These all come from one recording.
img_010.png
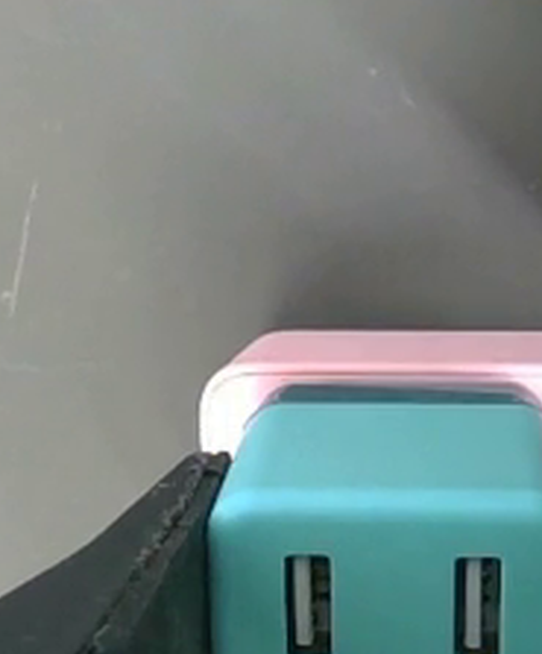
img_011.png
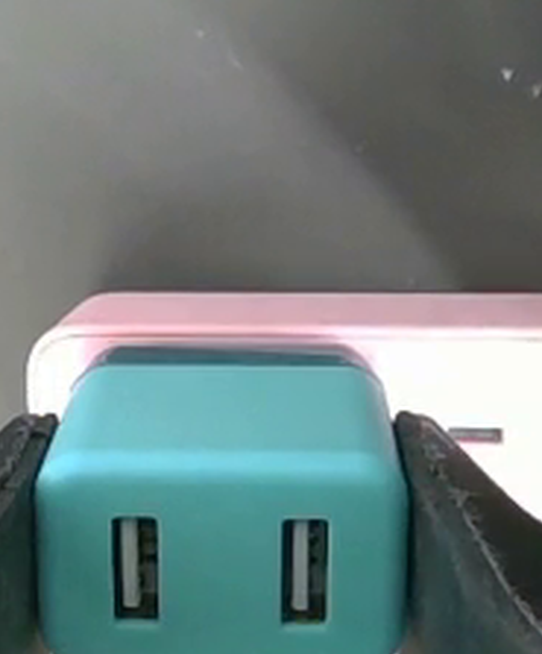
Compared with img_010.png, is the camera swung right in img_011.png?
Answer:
yes
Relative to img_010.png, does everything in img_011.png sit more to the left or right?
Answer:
left
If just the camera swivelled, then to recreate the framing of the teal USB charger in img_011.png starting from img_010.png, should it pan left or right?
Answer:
right
